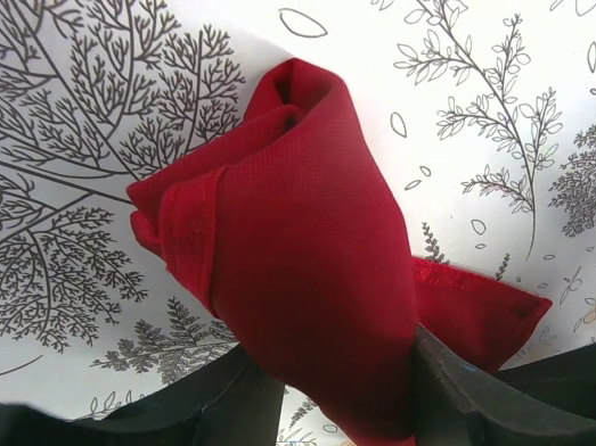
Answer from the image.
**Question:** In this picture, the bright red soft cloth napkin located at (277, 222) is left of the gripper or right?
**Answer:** left

